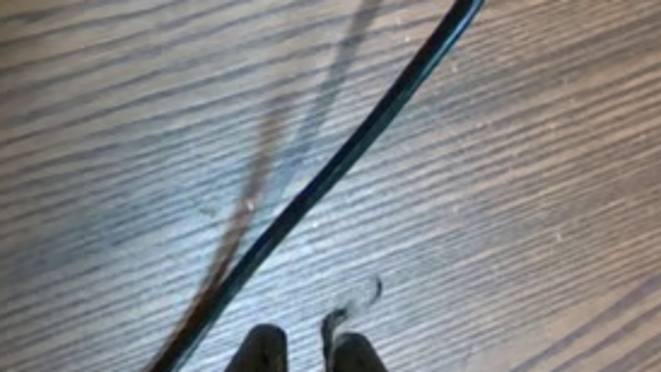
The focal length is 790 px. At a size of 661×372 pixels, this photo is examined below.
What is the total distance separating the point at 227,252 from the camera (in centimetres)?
21.1

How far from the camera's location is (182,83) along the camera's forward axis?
187 mm

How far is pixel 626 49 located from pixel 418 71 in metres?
0.068

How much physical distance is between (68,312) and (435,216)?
102 mm

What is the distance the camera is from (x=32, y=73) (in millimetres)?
176

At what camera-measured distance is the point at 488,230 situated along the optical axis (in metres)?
0.234

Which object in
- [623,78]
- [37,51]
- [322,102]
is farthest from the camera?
[623,78]

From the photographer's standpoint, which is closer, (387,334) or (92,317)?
(92,317)

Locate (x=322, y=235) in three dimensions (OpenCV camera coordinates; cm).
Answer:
(-0.2, 1.3, 21.8)

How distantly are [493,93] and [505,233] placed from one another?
4.6 centimetres

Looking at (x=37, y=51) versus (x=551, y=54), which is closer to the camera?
(x=37, y=51)

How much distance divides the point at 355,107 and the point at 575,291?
0.336 feet

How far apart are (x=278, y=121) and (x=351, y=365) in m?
0.122

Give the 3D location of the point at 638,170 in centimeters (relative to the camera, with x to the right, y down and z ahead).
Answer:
(9.4, -0.5, 24.2)

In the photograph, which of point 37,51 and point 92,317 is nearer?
point 37,51

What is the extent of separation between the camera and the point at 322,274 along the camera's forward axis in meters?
0.223

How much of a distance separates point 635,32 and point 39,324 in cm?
18.0

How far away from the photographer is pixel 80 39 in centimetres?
17.5

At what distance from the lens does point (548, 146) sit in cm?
22.7

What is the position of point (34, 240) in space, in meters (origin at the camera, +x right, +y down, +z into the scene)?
(-0.072, 0.013, 0.193)

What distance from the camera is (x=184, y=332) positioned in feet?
0.715

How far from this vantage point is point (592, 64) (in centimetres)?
22.0

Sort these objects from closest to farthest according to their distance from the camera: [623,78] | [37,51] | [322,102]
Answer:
[37,51] < [322,102] < [623,78]
